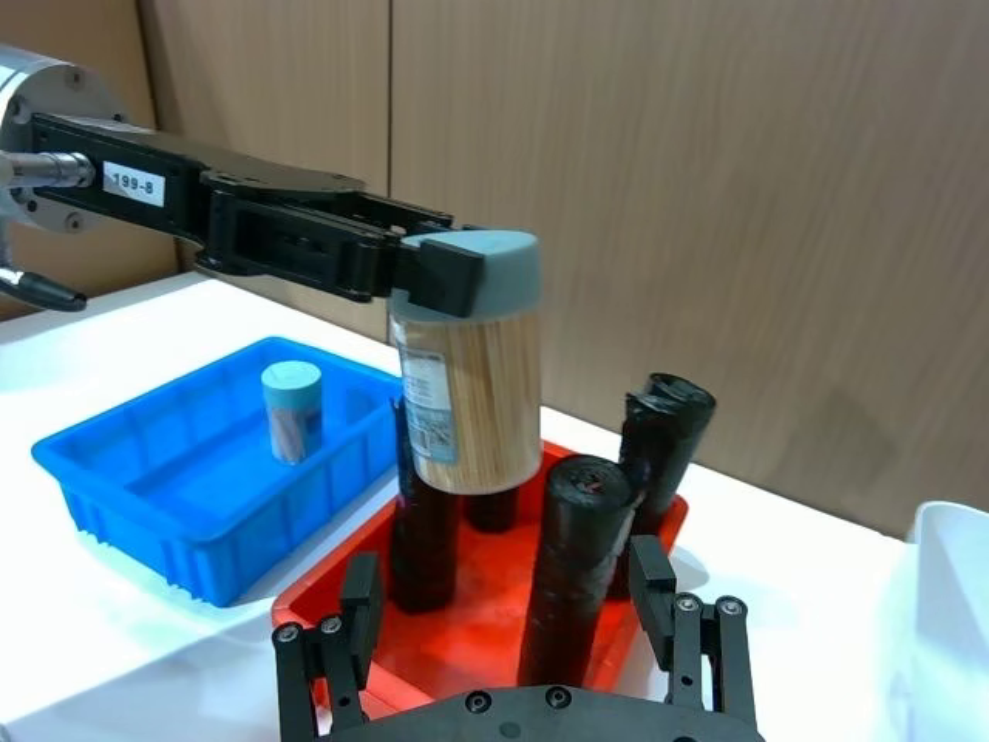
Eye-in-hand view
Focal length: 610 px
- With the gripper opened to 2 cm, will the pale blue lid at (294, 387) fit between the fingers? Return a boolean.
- false
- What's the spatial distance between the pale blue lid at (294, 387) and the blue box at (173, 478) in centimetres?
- around 13.2 cm
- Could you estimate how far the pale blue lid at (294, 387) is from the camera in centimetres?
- around 50.8 cm
